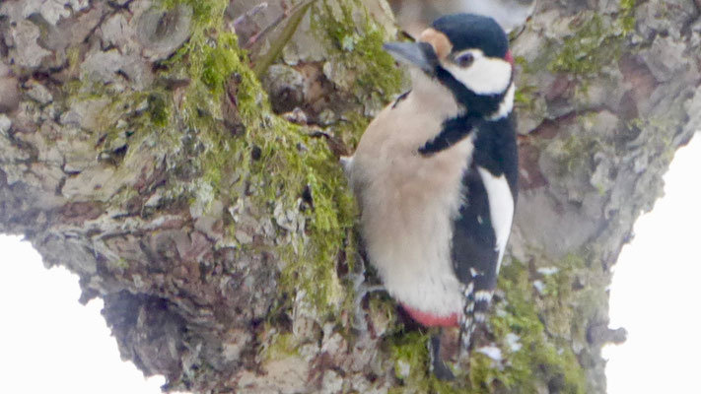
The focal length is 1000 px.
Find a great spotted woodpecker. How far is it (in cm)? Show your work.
Position in the image: (442, 173)
Endpoints: (427, 324), (456, 14)
Span in the image = √((456 - 427)² + (324 - 14)²) = 311 px
Physical span ≈ 14.5 cm
Depth = focal length × physical span / span in the image = 1000 × 14.5 / 311 = 46.6 cm
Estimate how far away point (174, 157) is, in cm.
39.0
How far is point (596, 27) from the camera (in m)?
0.51
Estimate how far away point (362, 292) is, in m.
0.45
